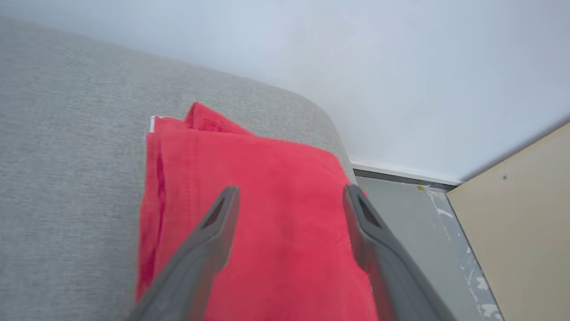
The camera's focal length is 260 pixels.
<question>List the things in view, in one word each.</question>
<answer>cloth, gripper, wall</answer>
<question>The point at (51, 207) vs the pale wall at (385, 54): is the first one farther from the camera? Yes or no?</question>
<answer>no</answer>
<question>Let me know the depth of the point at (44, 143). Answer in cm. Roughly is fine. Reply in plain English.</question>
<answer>The distance from the camera to the point at (44, 143) is 20 centimetres.</answer>
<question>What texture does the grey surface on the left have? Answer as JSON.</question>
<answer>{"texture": "woven fabric"}</answer>
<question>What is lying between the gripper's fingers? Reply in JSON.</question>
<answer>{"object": "folded red cloth"}</answer>
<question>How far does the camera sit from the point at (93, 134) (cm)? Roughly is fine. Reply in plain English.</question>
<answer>The z-distance from the camera to the point at (93, 134) is 22 centimetres.</answer>
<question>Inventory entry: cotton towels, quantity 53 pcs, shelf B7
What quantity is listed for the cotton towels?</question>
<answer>53 pcs</answer>
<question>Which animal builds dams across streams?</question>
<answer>The beaver</answer>
